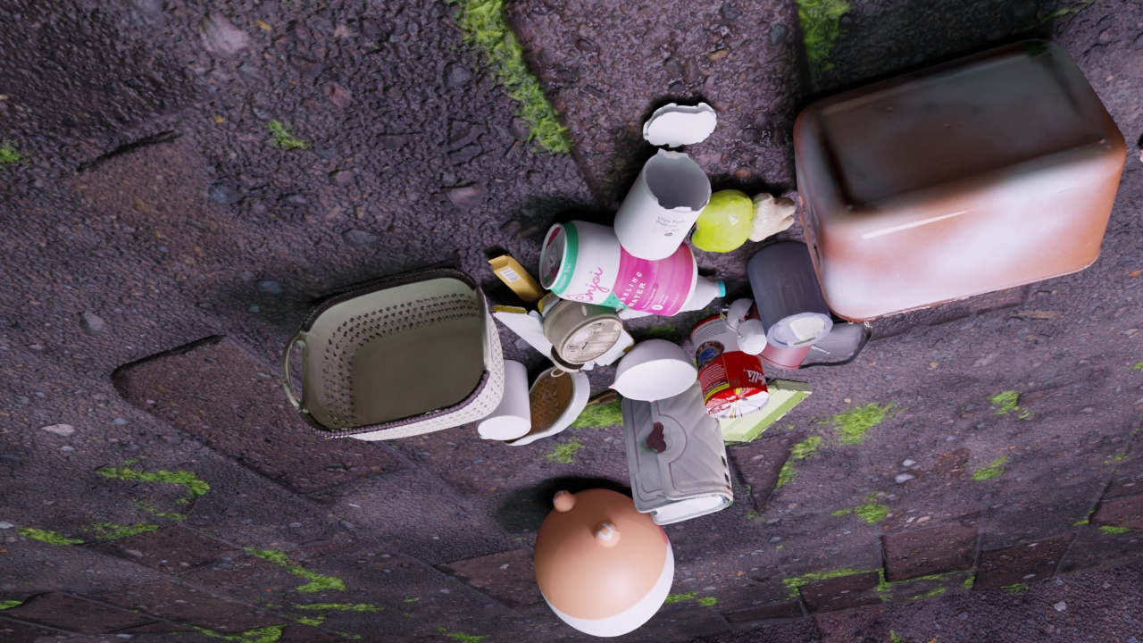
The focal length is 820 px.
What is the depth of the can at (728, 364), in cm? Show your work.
Edges: (714, 315), (740, 417)
Physical span ≈ 14.3 cm
Apparent span = √((740 - 714)² + (417 - 315)²) = 105 px
Depth = focal length · physical span / apparent span = 820 · 14.3 / 105 = 111.7 cm
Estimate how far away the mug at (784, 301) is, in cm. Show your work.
Edges: (770, 245), (805, 346)
Physical span ≈ 12.9 cm
Apparent span = √((805 - 770)² + (346 - 245)²) = 107 px
Depth = focal length · physical span / apparent span = 820 · 12.9 / 107 = 98.9 cm
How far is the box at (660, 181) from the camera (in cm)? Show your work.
Edges: (698, 103), (649, 260)
Physical span ≈ 16.7 cm
Apparent span = √((698 - 649)² + (260 - 103)²) = 164 px
Depth = focal length · physical span / apparent span = 820 · 16.7 / 164 = 83.5 cm
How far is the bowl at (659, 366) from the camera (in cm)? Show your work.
Edges: (615, 372), (697, 372)
Physical span ≈ 11.5 cm
Apparent span = 697 - 615 = 82 px
Depth = focal length · physical span / apparent span = 820 · 11.5 / 82 = 115.0 cm
